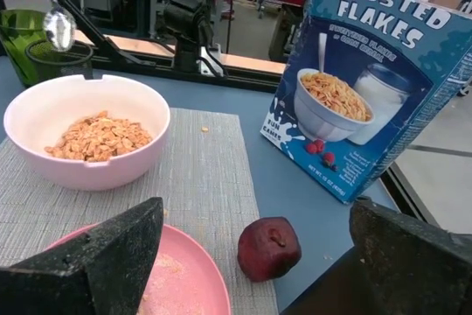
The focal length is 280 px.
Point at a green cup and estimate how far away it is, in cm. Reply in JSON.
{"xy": [17, 23], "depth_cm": 45.9}
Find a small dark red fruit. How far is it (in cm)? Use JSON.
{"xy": [269, 248], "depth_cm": 27.2}
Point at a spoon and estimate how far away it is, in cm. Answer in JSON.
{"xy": [59, 23], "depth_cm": 44.7}
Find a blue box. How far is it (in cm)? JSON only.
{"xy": [397, 51], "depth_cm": 31.8}
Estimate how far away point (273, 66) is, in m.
0.734
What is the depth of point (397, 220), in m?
0.082
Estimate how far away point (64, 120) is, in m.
0.386
